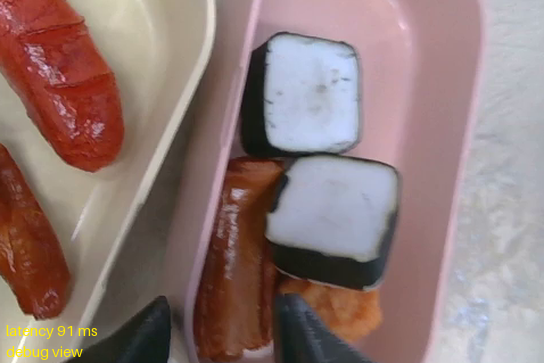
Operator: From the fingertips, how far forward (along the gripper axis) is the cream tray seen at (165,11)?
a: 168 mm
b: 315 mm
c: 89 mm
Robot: c: 89 mm
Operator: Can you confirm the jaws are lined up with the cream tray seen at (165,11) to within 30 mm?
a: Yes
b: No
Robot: b: No
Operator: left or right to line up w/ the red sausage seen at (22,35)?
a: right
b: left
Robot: b: left
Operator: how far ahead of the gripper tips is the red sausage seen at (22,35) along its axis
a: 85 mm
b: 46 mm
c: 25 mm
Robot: b: 46 mm
